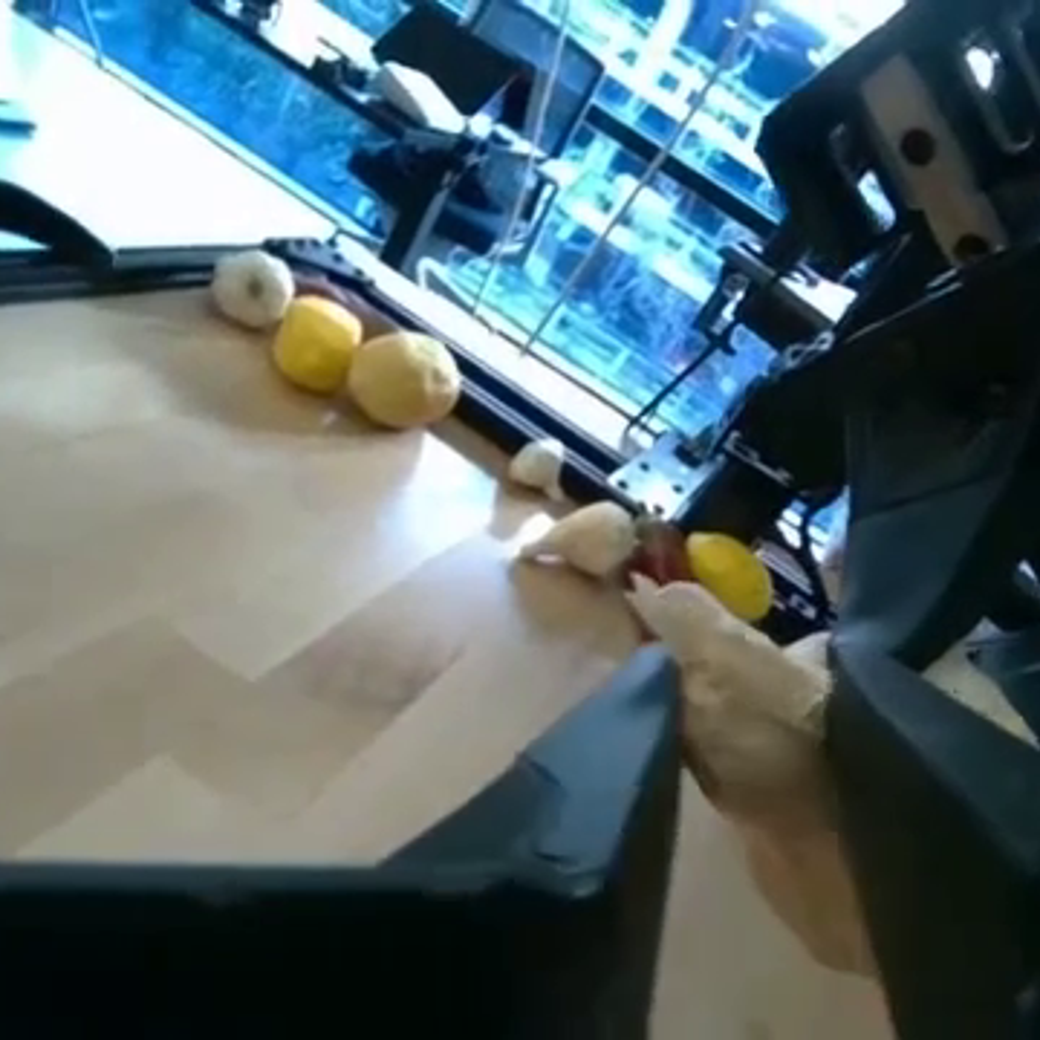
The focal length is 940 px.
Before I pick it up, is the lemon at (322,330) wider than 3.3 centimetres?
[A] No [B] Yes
[B] Yes
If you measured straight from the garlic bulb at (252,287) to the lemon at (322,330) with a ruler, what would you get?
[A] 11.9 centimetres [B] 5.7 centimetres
[B] 5.7 centimetres
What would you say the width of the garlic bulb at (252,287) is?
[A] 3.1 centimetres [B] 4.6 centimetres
[B] 4.6 centimetres
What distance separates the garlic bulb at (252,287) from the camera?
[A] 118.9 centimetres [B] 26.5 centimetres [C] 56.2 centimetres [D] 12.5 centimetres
[C] 56.2 centimetres
